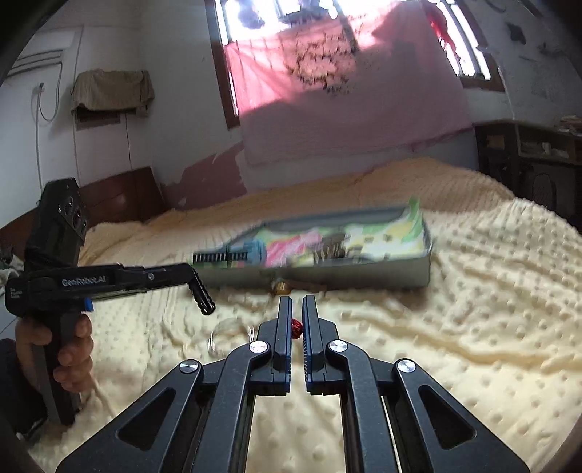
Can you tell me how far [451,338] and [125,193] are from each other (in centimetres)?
189.7

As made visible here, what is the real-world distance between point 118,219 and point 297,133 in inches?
54.02

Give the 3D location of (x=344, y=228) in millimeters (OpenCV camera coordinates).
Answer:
(102, -33, 431)

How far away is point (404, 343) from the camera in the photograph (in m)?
0.14

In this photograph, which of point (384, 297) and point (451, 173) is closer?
point (384, 297)

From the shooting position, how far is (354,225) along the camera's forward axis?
0.43 metres

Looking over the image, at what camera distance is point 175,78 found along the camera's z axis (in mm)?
1209

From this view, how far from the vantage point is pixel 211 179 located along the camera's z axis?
4.869 feet

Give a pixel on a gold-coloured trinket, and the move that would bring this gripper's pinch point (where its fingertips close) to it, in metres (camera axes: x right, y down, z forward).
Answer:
(281, 287), offset (-0.013, 0.009, 0.107)

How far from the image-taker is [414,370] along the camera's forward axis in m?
0.06

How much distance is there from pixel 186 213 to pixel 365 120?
4.345 feet

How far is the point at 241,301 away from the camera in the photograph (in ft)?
0.83

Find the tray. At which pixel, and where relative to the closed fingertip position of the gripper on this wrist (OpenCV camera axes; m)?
[364, 277], offset (0.069, -0.006, 0.082)

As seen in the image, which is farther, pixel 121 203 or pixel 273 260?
pixel 121 203

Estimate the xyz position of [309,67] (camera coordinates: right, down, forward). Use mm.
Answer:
(92, -1005, 967)

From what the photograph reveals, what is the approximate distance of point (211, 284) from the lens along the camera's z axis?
320mm

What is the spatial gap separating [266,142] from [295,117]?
0.756 ft

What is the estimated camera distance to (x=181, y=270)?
167 millimetres

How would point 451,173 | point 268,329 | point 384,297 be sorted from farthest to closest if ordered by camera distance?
point 451,173, point 384,297, point 268,329

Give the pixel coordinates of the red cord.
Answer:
[297, 328]
